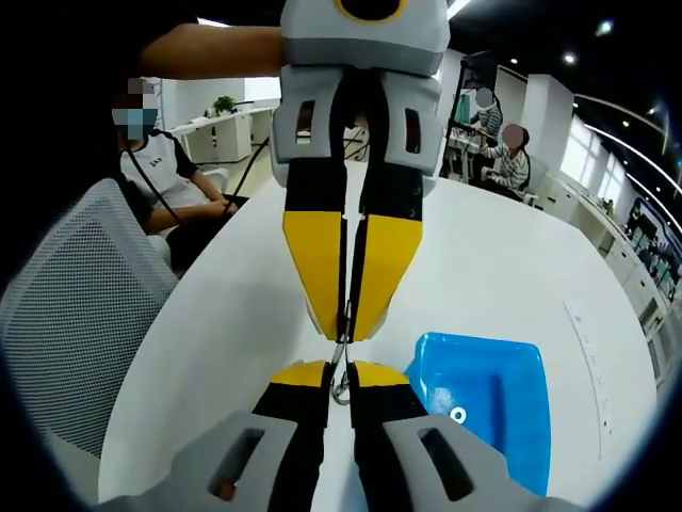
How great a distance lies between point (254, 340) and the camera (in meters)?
0.183

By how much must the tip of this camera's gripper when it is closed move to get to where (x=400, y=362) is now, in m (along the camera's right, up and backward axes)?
(0.047, -0.028, -0.055)

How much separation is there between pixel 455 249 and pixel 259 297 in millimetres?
285

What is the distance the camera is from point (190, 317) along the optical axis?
0.619ft

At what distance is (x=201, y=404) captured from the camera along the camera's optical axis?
0.128m

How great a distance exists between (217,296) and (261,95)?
4.751 m

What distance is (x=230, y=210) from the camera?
0.689 meters

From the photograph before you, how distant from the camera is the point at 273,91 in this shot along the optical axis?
10.756 feet

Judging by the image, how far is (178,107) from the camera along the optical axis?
7.567 feet

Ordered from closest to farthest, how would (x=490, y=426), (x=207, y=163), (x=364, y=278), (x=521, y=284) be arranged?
1. (x=364, y=278)
2. (x=490, y=426)
3. (x=521, y=284)
4. (x=207, y=163)

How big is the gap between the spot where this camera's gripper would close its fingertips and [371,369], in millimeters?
31

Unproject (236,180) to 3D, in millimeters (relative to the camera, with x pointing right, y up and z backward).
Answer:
(-1228, 917, -2271)

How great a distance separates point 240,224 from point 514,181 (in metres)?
2.043

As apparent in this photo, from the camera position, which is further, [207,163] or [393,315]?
[207,163]

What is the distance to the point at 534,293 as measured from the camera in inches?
10.01

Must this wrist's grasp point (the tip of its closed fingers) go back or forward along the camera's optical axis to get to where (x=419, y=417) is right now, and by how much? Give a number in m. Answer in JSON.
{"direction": "back", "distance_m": 0.069}

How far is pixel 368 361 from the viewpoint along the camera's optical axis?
0.180m

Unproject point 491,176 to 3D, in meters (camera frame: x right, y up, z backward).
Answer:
(1.365, 0.769, -1.631)

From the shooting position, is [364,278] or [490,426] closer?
[364,278]

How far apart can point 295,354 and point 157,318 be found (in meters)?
0.163

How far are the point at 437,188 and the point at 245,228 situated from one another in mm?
453

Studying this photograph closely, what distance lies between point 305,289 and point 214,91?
14.999 ft

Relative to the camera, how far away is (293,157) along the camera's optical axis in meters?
0.081

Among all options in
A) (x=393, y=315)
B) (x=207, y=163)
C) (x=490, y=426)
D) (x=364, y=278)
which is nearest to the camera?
(x=364, y=278)

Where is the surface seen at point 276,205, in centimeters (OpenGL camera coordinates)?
(-11.4, 9.5, -36.9)

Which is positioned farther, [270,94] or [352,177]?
[270,94]

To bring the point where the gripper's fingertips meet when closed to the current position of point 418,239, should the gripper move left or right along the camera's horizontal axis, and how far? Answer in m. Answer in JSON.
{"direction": "right", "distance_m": 0.023}
